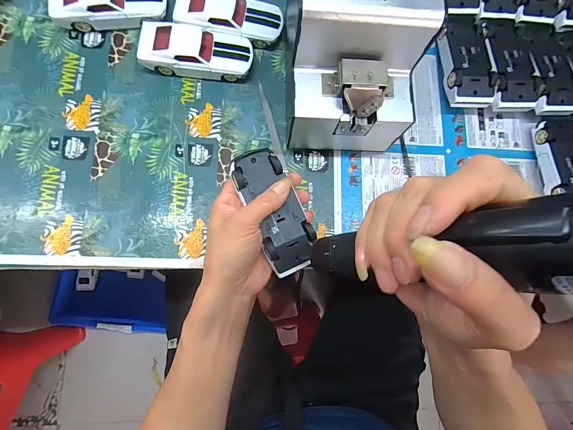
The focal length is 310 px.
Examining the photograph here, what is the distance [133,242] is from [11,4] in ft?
1.09

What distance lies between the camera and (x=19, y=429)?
3.023 feet

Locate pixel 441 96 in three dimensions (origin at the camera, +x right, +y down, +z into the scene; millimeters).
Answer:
(205, -156, 400)

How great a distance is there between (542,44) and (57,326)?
1284mm

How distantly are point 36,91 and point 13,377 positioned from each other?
77.7 centimetres

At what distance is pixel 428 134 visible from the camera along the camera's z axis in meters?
0.39

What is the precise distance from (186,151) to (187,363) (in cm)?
22.9

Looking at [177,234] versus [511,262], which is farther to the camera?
[177,234]

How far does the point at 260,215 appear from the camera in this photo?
0.28 m

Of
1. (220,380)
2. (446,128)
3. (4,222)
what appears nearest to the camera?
(220,380)

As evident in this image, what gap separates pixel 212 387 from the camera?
0.951 ft

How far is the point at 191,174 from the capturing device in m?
0.36

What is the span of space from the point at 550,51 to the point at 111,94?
21.84 inches

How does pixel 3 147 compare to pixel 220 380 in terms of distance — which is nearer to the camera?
pixel 220 380

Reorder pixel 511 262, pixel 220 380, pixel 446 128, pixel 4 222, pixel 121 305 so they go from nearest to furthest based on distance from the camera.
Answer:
pixel 511 262 < pixel 220 380 < pixel 4 222 < pixel 446 128 < pixel 121 305

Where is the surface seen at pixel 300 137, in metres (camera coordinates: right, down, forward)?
(0.017, -0.095, 0.375)

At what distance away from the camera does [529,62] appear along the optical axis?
37.9 cm

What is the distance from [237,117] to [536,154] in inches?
14.99

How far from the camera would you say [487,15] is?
400mm

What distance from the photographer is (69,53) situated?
372mm

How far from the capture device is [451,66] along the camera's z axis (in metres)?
0.38

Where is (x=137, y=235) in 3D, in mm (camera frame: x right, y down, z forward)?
(-166, 23, 342)
